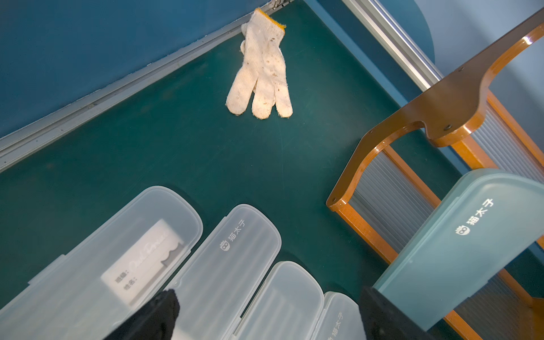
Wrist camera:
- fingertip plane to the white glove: 289 millimeters
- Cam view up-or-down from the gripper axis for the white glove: Up
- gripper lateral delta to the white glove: Left by 8 millimeters
